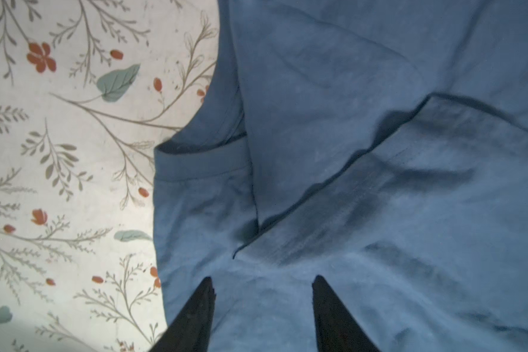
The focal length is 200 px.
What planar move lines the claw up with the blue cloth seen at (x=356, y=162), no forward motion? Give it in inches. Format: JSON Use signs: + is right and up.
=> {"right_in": 2.5, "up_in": 1.4}
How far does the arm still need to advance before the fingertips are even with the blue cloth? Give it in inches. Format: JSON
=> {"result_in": 2.3}
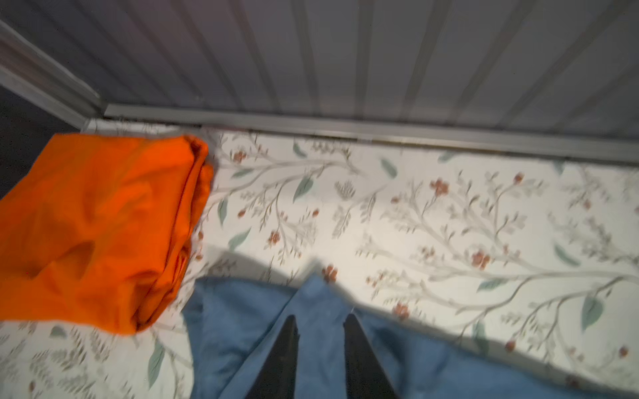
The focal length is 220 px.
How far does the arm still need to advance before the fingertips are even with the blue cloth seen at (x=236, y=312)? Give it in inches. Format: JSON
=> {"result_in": 3.4}
